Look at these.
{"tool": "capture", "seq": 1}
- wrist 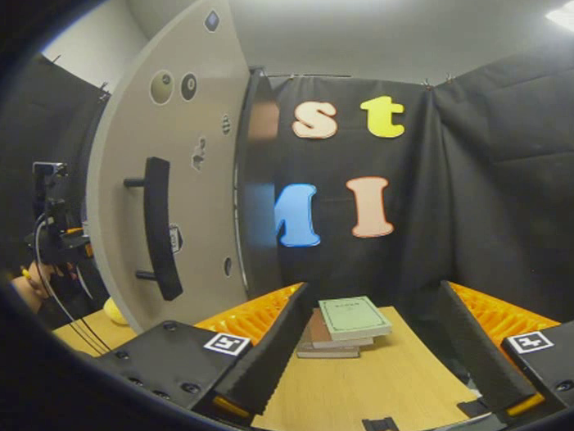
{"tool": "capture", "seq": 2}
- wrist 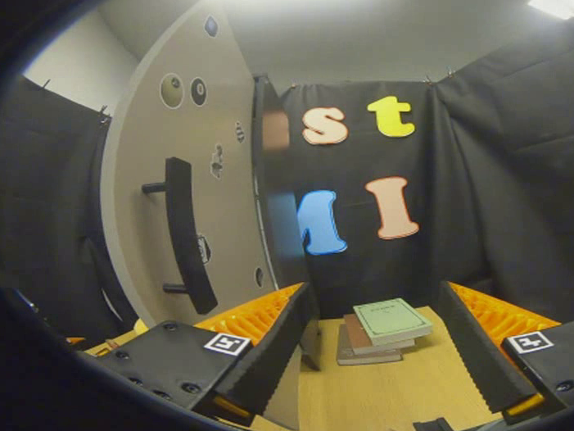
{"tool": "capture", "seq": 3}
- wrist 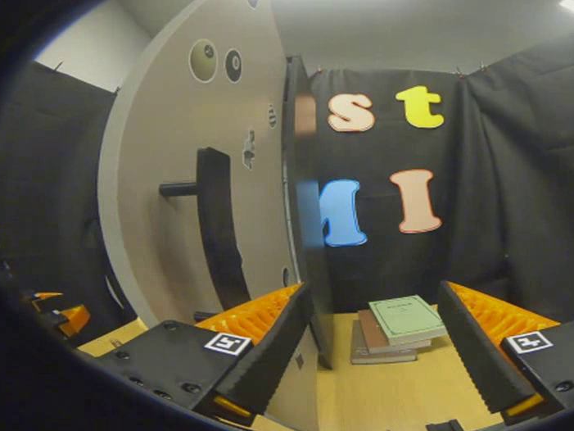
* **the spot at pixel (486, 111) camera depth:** 27 in.
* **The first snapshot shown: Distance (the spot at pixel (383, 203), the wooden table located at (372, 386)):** 29 in.
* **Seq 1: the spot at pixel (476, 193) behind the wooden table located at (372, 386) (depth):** 8 in.
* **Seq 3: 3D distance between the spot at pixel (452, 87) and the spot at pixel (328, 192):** 30 in.
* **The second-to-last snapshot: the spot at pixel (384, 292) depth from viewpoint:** 37 in.
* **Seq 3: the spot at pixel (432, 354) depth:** 22 in.
